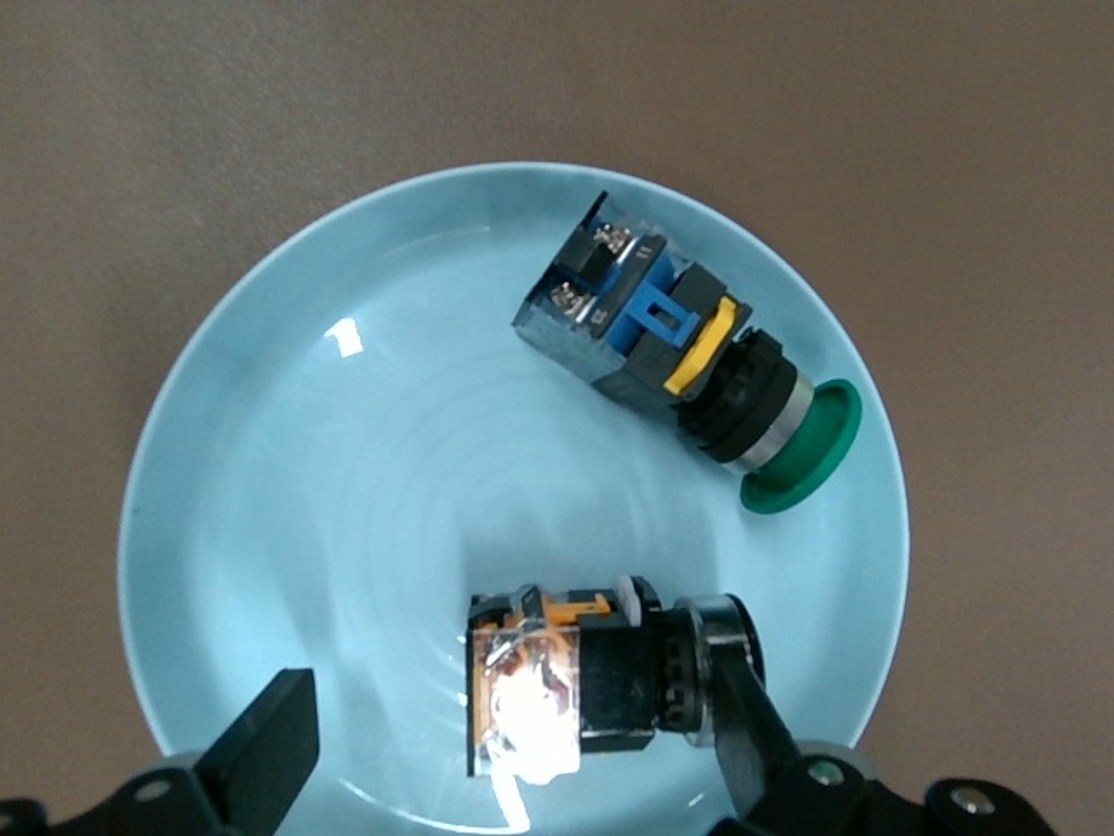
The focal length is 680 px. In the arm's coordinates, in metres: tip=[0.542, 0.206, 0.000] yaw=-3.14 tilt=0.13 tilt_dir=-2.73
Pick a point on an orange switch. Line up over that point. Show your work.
Orange switch: pixel (583, 685)
Spot straight below the gripper: (520, 680)
Error right in the image: about 0.013 m
Error up in the image: about 0.006 m
Image right, in the arm's axes = (cos(yaw), sin(yaw)) = (cos(-3.14), sin(-3.14)) = (-1.000, -0.002)
Image up, in the arm's axes = (-sin(yaw), cos(yaw)) = (0.002, -1.000)
Move = error right * image right + error up * image up = 0.013 * (-1.000, -0.002) + 0.006 * (0.002, -1.000) = (-0.013, -0.006) m
New position = tip + move = (0.542, 0.206) + (-0.013, -0.006) = (0.529, 0.200) m
Distance to move = sqrt((-0.013)^2 + (-0.006)^2) = 0.014 m
Lined up already (within 0.02 m)? 0.014 < 0.02, so yes
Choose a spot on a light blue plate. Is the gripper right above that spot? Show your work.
Light blue plate: pixel (263, 453)
Spot straight below the gripper: (520, 680)
Error right in the image: about -0.061 m
Error up in the image: about 0.056 m
Image right, in the arm's axes = (cos(yaw), sin(yaw)) = (cos(-3.14), sin(-3.14)) = (-1.000, -0.002)
Image up, in the arm's axes = (-sin(yaw), cos(yaw)) = (0.002, -1.000)
Move = error right * image right + error up * image up = -0.061 * (-1.000, -0.002) + 0.056 * (0.002, -1.000) = (0.061, -0.056) m
New position = tip + move = (0.542, 0.206) + (0.061, -0.056) = (0.603, 0.150) m
Distance to move = sqrt(0.061^2 + (-0.056)^2) = 0.083 m
Lined up (within 0.02 m)? 0.083 >= 0.02, so no
